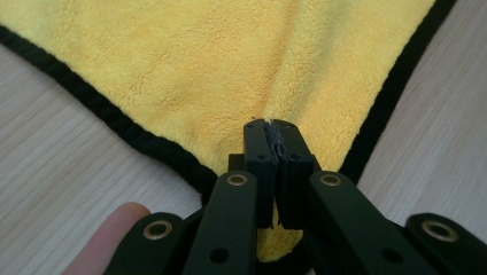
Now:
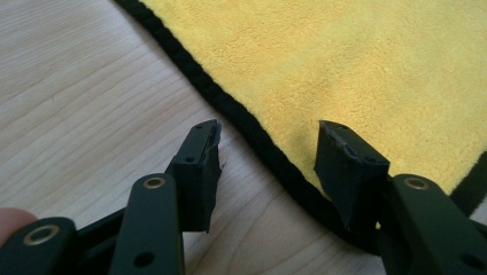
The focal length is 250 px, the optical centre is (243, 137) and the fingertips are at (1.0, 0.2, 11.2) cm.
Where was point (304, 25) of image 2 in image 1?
[221, 40]
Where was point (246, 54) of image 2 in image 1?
[162, 81]
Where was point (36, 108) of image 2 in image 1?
out of view
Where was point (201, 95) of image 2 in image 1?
[121, 137]
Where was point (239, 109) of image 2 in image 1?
[162, 144]
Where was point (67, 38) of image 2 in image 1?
out of view
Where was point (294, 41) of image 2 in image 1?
[212, 60]
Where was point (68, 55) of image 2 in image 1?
out of view
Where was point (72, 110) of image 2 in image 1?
out of view
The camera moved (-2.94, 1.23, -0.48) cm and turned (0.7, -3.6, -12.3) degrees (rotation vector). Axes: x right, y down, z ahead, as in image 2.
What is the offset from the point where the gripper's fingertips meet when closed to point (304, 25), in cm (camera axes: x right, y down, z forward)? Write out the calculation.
Match in image 1: (221, 40)
Lens distortion: small
Without the rotation = (221, 40) rotated by (-0.7, 3.6, 12.3) degrees = (257, 43)
Disparity in x = 257 - 304 = -47 px
Pixels from centre = 257 - 243 = 14 px
Depth = (focal length * move right - pixels from centre * move ahead) / disparity = (250 * (-2.94) - 14 * (-0.48)) / (-47) = (-735 - (-6.72)) / (-47) = -728.28 / (-47) = 15.5 cm
Right of the camera = (x - centre x) * depth / focal length = (304 - 243) * 15.5 / 250 = 3.8 cm
Down from the camera = (y - centre y) * depth / focal length = (25 - 137) * 15.5 / 250 = -6.9 cm
From the fingertips = (right, down, depth) - fingertips = (3.8, -6.9, 15.5) - (1.0, 0.2, 11.2) = (2.8, -7.1, 4.3) cm
If I closed now, would that point be between the fingertips? no
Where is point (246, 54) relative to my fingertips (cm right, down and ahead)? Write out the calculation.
Match in image 1: (162, 81)
Lens distortion: small
Without the rotation = (162, 81) rotated by (-0.7, 3.6, 12.3) degrees = (192, 71)
Disparity in x = 192 - 246 = -54 px
Pixels from centre = 192 - 243 = -51 px
Depth = (focal length * move right - pixels from centre * move ahead) / disparity = (250 * (-2.94) - (-51) * (-0.48)) / (-54) = (-735 - 24.48) / (-54) = -759.48 / (-54) = 14.1 cm
Right of the camera = (x - centre x) * depth / focal length = (246 - 243) * 14.1 / 250 = 0.2 cm
Down from the camera = (y - centre y) * depth / focal length = (54 - 137) * 14.1 / 250 = -4.7 cm
From the fingertips = (right, down, depth) - fingertips = (0.2, -4.7, 14.1) - (1.0, 0.2, 11.2) = (-0.8, -4.9, 2.9) cm
If I closed now, would that point be between the fingertips? no
